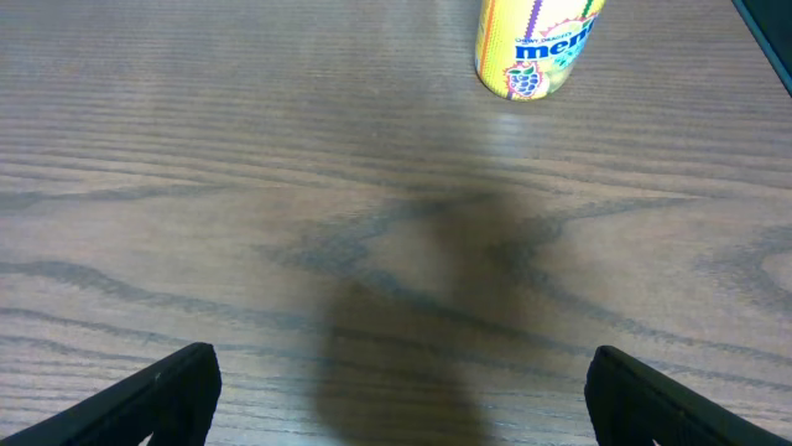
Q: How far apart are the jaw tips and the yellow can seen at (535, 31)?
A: 0.166 m
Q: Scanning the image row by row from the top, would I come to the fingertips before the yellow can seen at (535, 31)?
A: no
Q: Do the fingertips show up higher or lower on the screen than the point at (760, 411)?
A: higher
